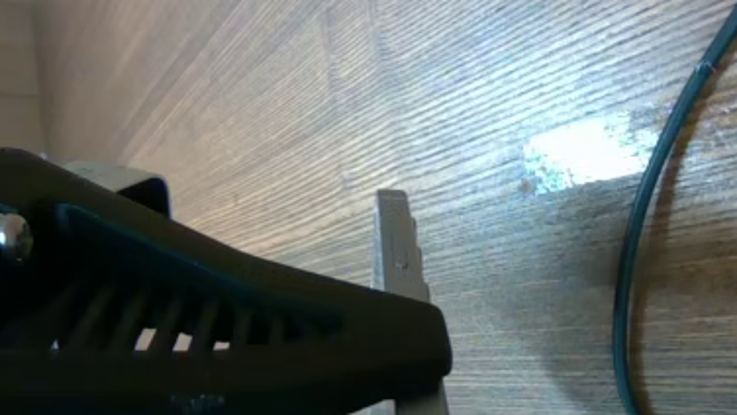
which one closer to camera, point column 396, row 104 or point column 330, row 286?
point column 330, row 286
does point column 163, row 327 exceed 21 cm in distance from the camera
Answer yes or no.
no
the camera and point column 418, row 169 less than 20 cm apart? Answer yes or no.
no
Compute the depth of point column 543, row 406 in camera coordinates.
around 19.2 cm
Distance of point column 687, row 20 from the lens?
around 15.5 cm
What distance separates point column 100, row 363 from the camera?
around 7.0 cm
